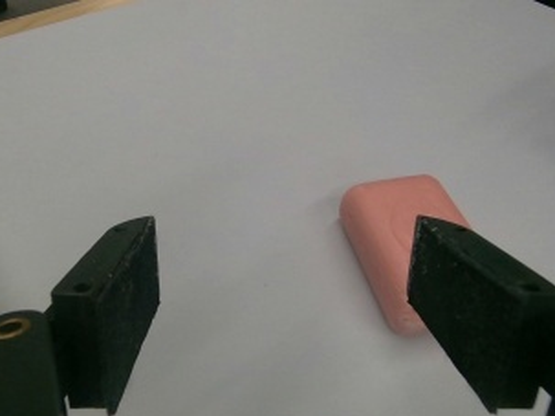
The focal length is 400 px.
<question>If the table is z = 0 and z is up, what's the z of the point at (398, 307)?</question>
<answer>about 19 mm</answer>
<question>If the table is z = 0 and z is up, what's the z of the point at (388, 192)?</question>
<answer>about 27 mm</answer>
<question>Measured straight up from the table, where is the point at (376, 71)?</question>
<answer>about 0 mm</answer>
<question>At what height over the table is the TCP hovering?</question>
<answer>about 84 mm</answer>
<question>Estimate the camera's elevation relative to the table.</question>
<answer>about 179 mm</answer>
